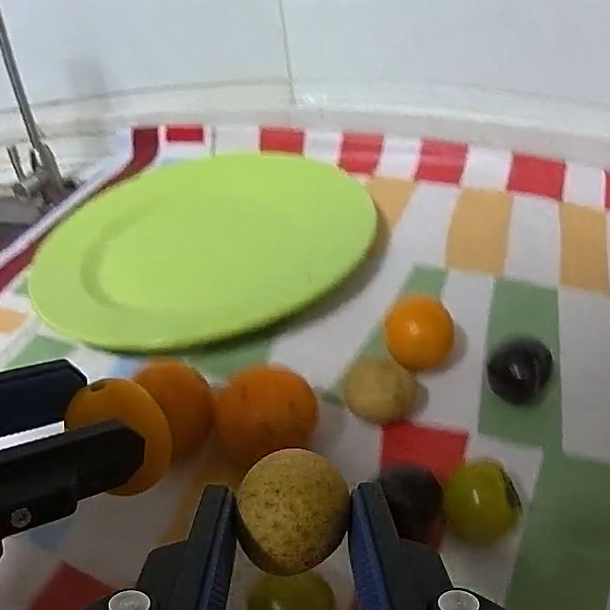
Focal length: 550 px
Scanning the photo from top to bottom, do you reach the yellow-green fruit at pixel (291,494) before the tap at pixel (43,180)? -> No
If a depth cutoff kept only the closer of the yellow-green fruit at pixel (291,494) and the tap, would the yellow-green fruit at pixel (291,494) be kept? -> Yes
Would it be correct to say the tap sits farther from the lens than the yellow-green fruit at pixel (291,494)? -> Yes
If a detector's box for the tap landed squarely on the yellow-green fruit at pixel (291,494), is the box displaced to the right or left of where it belongs? -> Right
Sliding the lime green plate at pixel (211,249) straight sideways out of the frame, which way is the shorter trip, left or right? -> Left
After a left-right flip of the image, is the yellow-green fruit at pixel (291,494) to the left or right of the tap? -> Left
